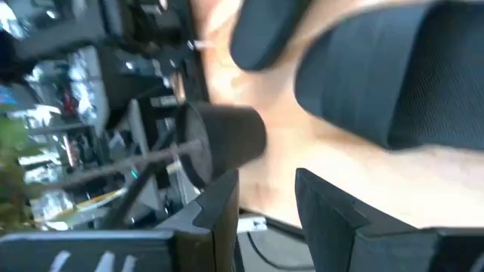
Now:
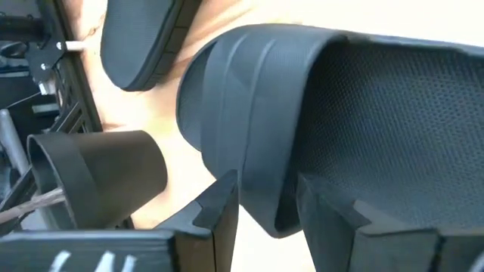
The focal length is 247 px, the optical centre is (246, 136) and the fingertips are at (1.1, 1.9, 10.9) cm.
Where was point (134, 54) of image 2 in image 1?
[258, 42]
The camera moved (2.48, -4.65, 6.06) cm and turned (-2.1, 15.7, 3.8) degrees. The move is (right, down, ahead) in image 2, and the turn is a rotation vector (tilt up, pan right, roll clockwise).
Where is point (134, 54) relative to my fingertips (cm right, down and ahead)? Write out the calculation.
Same point in image 1: (258, 42)
Lens distortion: small
Corrected for the turn = (258, 42) rotated by (2.1, -15.7, -3.8) degrees = (182, 30)
Shift in x = 182 − 134 = 48 px
Pixels from centre = 182 − 246 = -64 px
Depth = (focal length × move right − pixels from centre × move ahead) / shift = (247 × 2.48 − (-64) × 6.06) / 48 = (612.56 − (-387.84)) / 48 = 1000.4 / 48 = 20.8 cm
Right of the camera ≈ -9.6 cm
Down from the camera ≈ -7.0 cm
From the fingertips = (right, down, depth) − fingertips = (-9.6, -7.0, 20.8) − (1.1, 1.9, 10.9) = (-10.7, -8.9, 9.9) cm
Between the fingers? no
